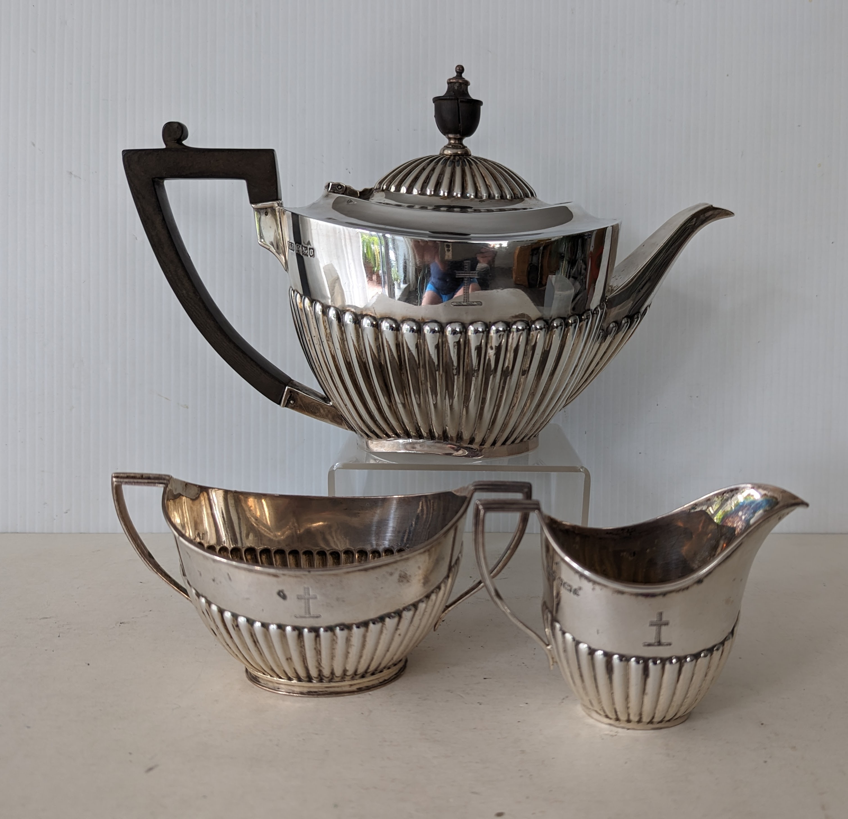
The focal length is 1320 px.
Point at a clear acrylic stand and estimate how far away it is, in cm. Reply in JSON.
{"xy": [456, 473], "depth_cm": 67.1}
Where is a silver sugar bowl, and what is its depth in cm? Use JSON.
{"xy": [315, 575], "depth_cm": 51.3}
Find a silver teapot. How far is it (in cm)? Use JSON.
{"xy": [425, 290], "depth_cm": 54.7}
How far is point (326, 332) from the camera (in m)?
0.573
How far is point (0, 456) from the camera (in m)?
0.744
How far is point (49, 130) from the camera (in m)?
0.703
